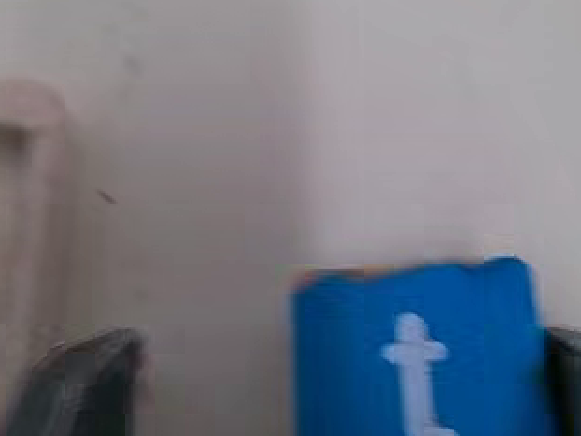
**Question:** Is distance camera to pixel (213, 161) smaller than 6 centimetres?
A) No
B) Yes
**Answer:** A)

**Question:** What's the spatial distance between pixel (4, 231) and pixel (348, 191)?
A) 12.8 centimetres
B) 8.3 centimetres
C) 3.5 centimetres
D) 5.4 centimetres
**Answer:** D)

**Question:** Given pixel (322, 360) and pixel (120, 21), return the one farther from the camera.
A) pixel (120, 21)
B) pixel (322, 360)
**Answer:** A)

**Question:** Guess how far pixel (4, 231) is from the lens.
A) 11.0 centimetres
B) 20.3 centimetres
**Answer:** A)

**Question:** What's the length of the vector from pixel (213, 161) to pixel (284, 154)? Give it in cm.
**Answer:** 1.2 centimetres

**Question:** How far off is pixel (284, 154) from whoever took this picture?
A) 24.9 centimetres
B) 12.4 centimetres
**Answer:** B)

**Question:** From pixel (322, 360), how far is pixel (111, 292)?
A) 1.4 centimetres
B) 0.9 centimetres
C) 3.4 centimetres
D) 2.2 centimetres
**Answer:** C)

